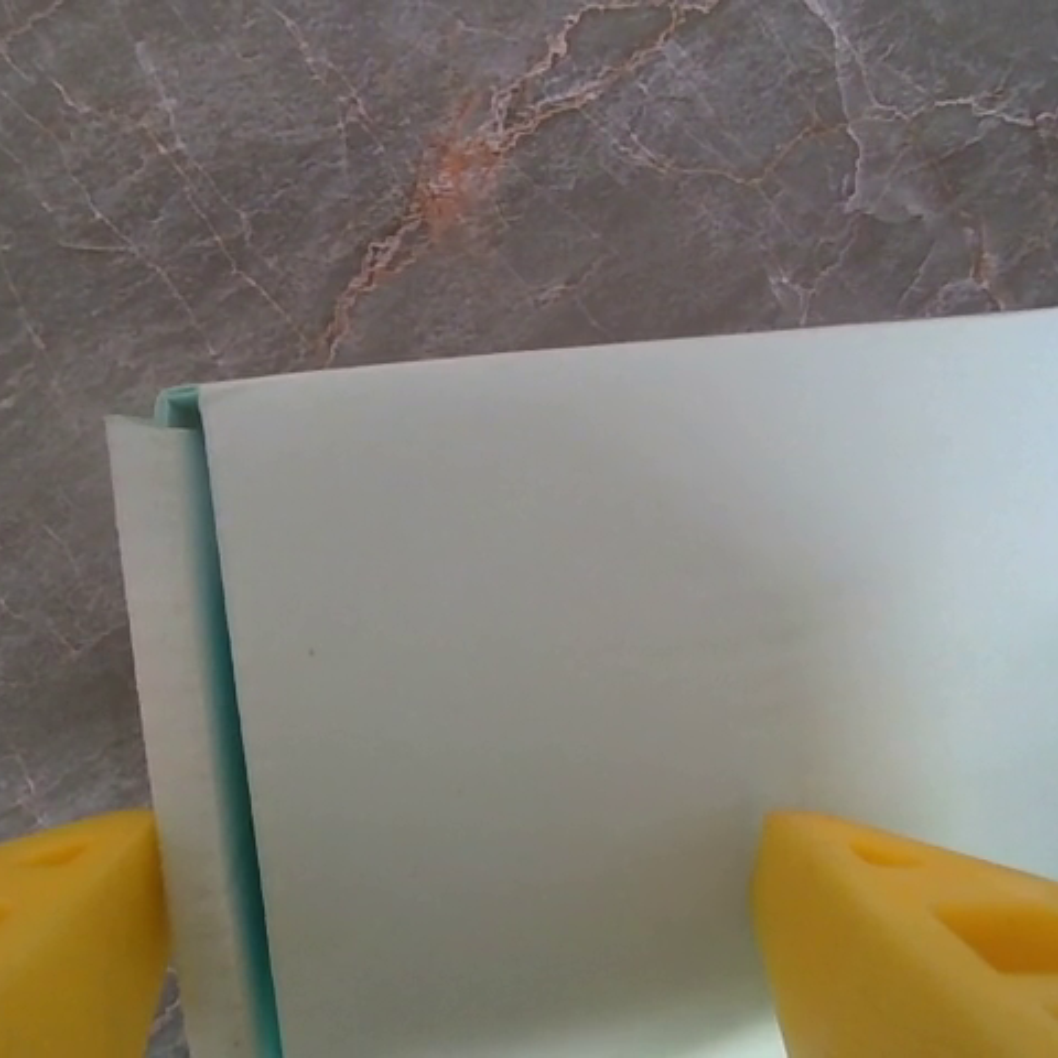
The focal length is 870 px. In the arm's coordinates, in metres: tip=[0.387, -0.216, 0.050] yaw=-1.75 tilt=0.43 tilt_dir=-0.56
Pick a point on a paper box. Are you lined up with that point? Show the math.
Paper box: pixel (684, 662)
Going straight down, the gripper lands at: (463, 851)
Error right in the picture ≈ 0.023 m
Error up in the picture ≈ 0.020 m
Picture right, in the arm's axes = (cos(yaw), sin(yaw)) = (cos(-1.75), sin(-1.75)) = (-0.178, -0.984)
Picture up, in the arm's axes = (-sin(yaw), cos(yaw)) = (0.984, -0.178)
Move = error right × picture right + error up × picture up = 0.023 × (-0.178, -0.984) + 0.020 × (0.984, -0.178) = (0.016, -0.026) m
Goal = tip + move = (0.387, -0.216) + (0.016, -0.026) = (0.403, -0.242) m
Length of the move = √(0.016² + (-0.026)²) = 0.031 m
Lined up (within 0.02 m)? 0.031 ≥ 0.02, so no
